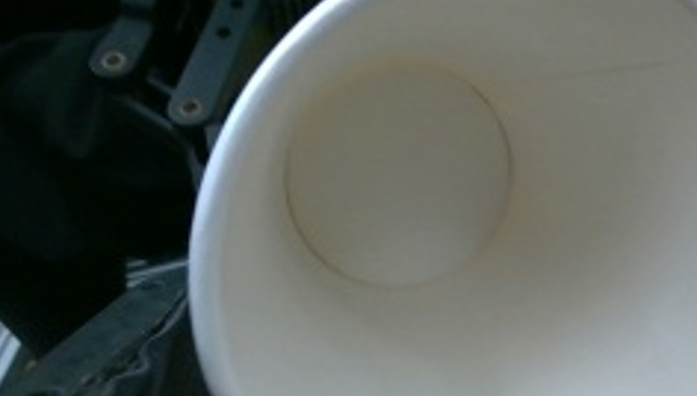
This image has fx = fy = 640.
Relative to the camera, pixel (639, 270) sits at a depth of 3.9 inches.
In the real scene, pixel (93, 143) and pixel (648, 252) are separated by 10.2 inches, point to point.
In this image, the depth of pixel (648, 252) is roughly 3.8 inches.
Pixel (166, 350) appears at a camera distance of 3.0 inches.
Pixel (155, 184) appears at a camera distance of 12.1 inches.
